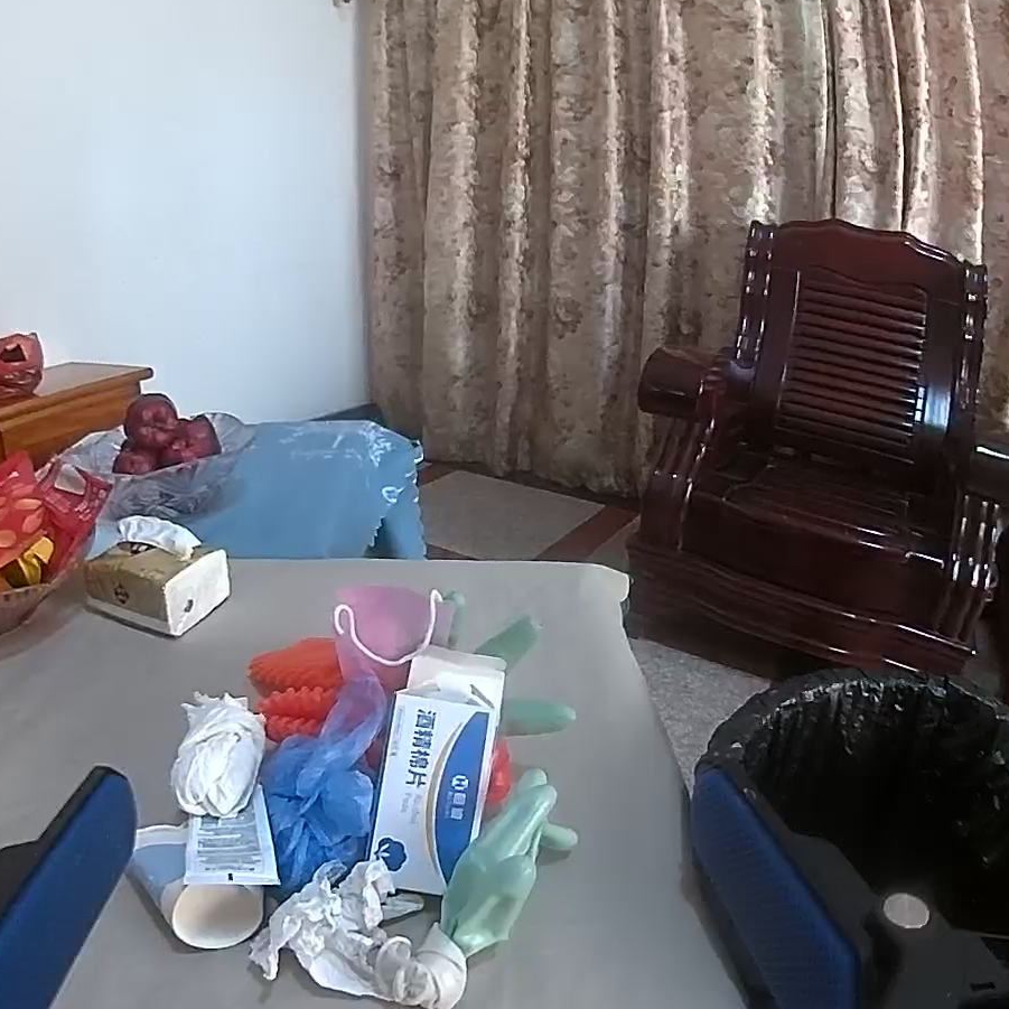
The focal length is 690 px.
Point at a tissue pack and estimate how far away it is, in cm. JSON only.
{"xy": [158, 577], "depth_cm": 56.8}
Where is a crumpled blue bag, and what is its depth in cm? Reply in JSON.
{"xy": [320, 795], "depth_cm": 33.8}
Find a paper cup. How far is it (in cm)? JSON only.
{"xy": [203, 902], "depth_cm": 29.7}
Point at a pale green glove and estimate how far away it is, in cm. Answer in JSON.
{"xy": [505, 868], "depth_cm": 29.9}
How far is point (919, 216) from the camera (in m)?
1.29
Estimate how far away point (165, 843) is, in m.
0.33
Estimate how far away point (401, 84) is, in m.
2.17
